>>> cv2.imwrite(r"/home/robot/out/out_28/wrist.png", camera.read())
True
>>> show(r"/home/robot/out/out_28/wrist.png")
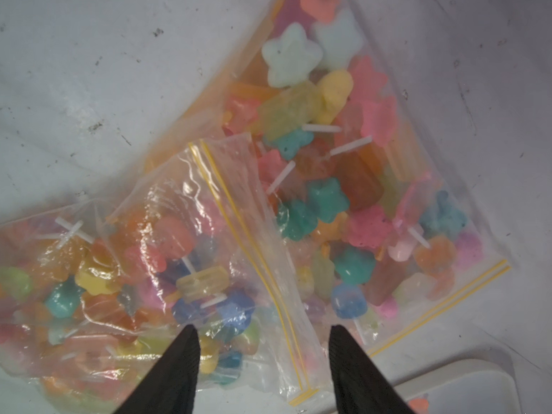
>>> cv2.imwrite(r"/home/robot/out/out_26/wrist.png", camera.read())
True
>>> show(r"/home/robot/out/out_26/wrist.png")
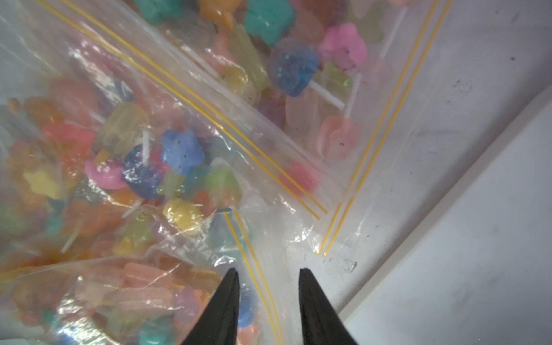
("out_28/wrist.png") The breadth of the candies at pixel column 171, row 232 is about 17 mm.
